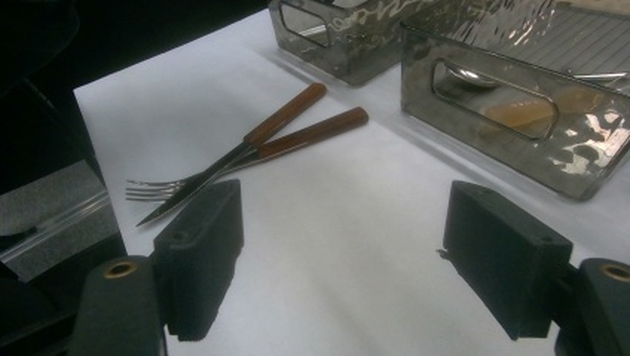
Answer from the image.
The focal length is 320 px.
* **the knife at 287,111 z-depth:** 0.296 meters.
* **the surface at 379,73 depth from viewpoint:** 0.326 meters.
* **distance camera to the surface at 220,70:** 0.387 meters.
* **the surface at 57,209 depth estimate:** 1.156 meters.
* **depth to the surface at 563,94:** 0.165 meters.
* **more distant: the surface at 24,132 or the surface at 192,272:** The surface at 24,132.
